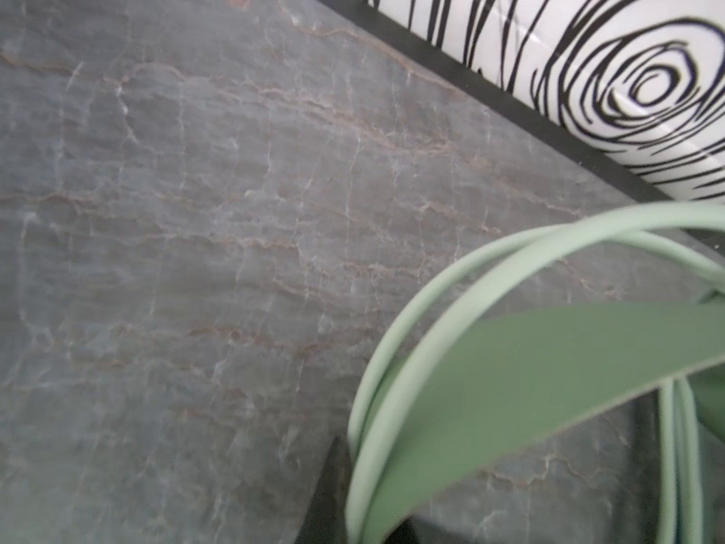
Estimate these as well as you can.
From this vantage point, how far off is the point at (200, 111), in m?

The depth is 0.120 metres.

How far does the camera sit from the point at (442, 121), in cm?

The point at (442, 121) sits about 14.7 centimetres away.

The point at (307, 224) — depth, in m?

It's about 0.120 metres away.

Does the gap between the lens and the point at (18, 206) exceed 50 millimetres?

Yes.

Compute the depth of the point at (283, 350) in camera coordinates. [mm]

The depth is 108 millimetres.

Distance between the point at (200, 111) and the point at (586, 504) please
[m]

My estimate is 0.213 metres.

